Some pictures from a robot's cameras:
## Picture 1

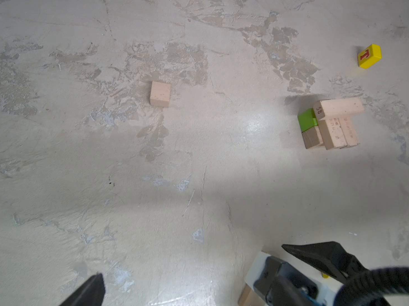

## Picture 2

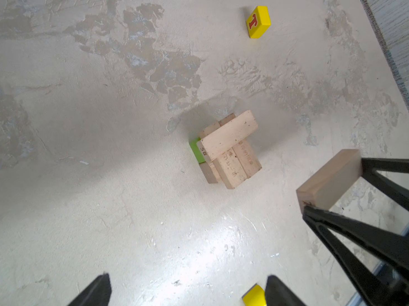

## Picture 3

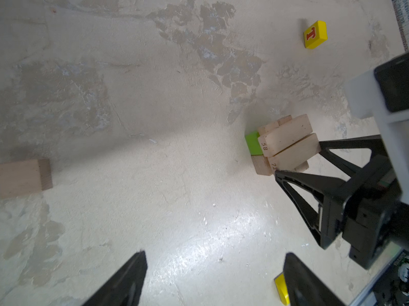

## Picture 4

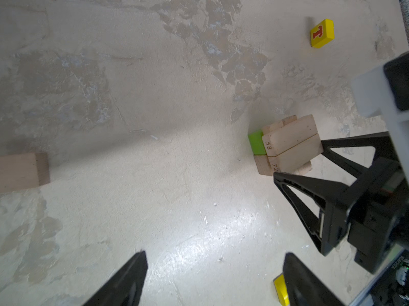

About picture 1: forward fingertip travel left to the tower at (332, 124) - 221 mm
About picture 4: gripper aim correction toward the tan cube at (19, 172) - Left by 168 mm, then up by 3 mm
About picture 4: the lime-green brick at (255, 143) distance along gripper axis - 157 mm
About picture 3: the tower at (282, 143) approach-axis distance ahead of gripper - 127 mm
